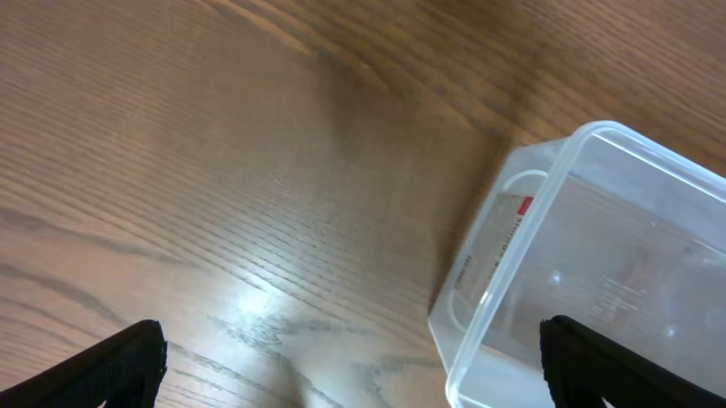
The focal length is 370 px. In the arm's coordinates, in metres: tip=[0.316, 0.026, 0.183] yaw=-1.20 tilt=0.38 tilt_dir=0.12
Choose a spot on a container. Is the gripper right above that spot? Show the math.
Container: at (593, 247)
Spot straight below the gripper: (339, 226)
Gap right in the image ≈ 0.214 m
Gap up in the image ≈ -0.019 m
Image right, in the arm's axes = (cos(yaw), sin(yaw)) = (cos(-1.20), sin(-1.20)) = (0.362, -0.932)
Image up, in the arm's axes = (-sin(yaw), cos(yaw)) = (0.932, 0.362)
Move = gap right × image right + gap up × image up = 0.214 × (0.362, -0.932) + (-0.019) × (0.932, 0.362) = (0.060, -0.206) m
Target = tip + move = (0.316, 0.026) + (0.060, -0.206) = (0.376, -0.180) m
Length of the move = √(0.060² + (-0.206)²) = 0.215 m
Lined up (within 0.02 m)? 0.215 ≥ 0.02, so no
